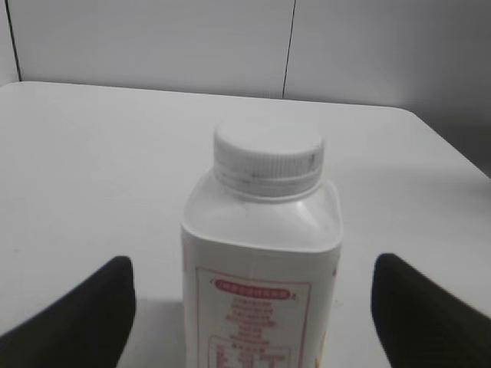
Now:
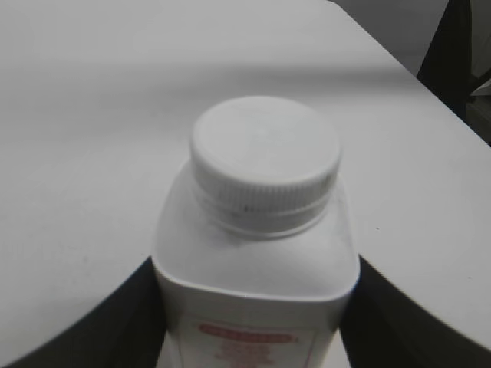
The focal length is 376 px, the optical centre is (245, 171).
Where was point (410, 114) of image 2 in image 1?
out of view
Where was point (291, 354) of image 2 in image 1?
moved
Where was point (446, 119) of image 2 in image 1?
out of view
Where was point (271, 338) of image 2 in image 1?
moved
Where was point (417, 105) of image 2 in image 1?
out of view
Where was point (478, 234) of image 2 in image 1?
out of view
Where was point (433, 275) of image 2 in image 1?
out of view
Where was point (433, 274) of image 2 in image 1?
out of view
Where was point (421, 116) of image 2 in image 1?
out of view
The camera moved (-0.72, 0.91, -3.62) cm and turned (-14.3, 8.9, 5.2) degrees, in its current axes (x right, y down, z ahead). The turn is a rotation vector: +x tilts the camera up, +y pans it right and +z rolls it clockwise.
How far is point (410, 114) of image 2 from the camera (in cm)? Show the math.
In image 1: out of view, so can't triangulate
Estimated depth: about 33.6 cm
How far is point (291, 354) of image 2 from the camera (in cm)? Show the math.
In image 1: it moved, so can't triangulate
Estimated depth: about 10.3 cm
